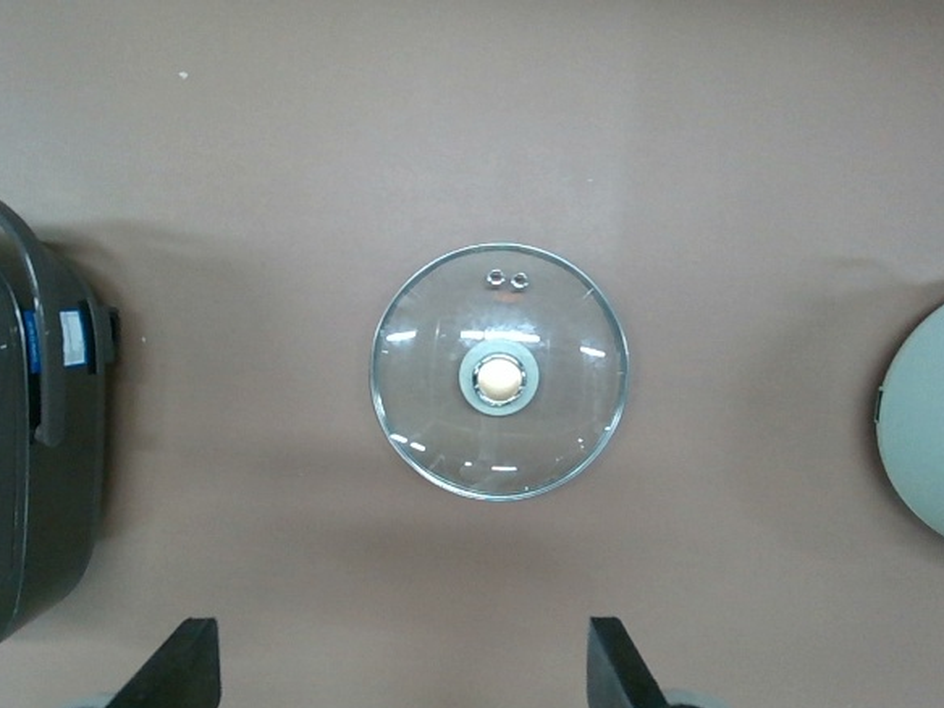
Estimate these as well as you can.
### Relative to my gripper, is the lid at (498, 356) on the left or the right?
Right

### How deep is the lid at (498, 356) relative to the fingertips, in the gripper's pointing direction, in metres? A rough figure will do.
0.38 m

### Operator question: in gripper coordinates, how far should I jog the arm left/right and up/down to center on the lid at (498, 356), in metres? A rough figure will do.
0.06 m right, 0.06 m up

